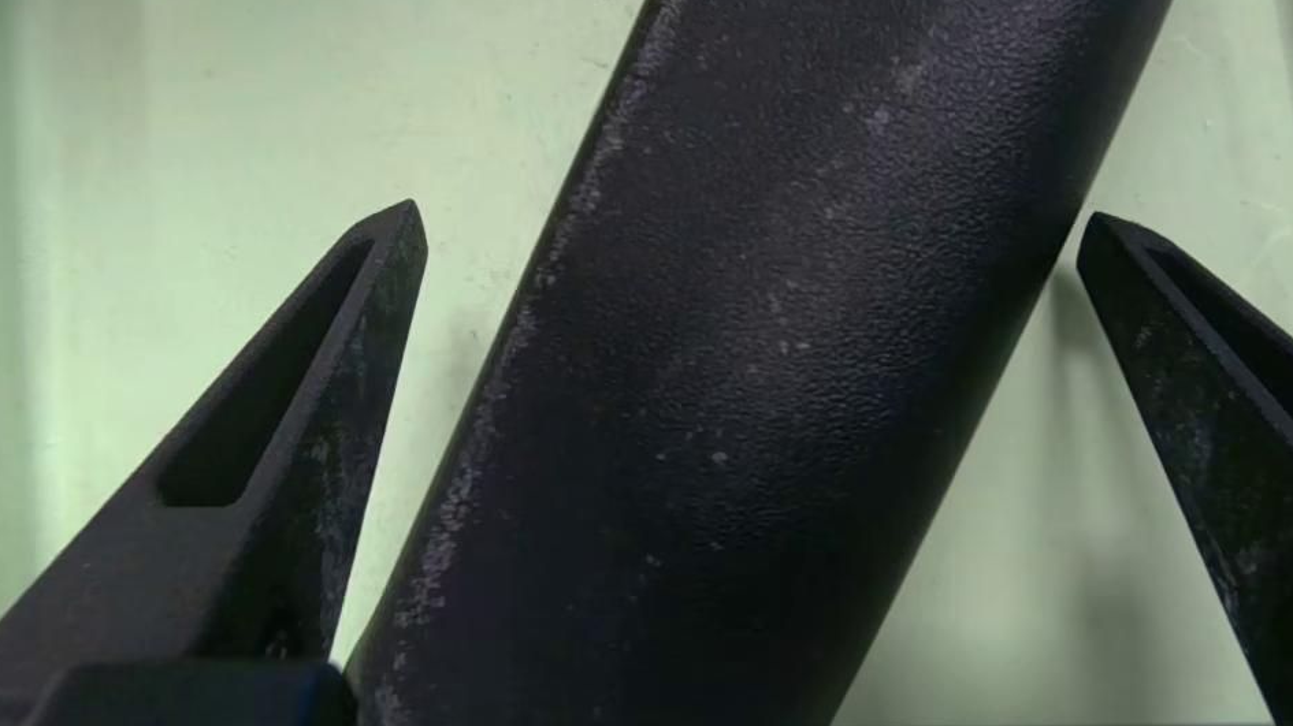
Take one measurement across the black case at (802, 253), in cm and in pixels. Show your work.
Real size ≈ 6.6 cm
Edge pixels: (577, 157), (1014, 344)
Apparent size = √((1014 − 577)² + (344 − 157)²) = 475 px
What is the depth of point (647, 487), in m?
0.12
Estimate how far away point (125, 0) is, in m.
0.20
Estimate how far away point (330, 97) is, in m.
0.18
